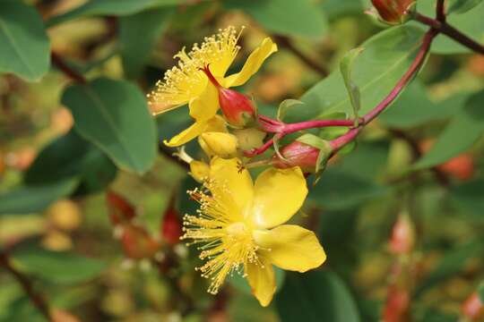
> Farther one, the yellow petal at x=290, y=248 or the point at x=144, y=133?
point at x=144, y=133
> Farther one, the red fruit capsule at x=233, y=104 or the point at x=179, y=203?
point at x=179, y=203
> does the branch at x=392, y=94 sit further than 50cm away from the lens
No
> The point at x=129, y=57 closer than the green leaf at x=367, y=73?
No
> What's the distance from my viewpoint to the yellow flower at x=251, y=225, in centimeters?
25.8
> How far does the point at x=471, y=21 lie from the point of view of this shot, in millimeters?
274
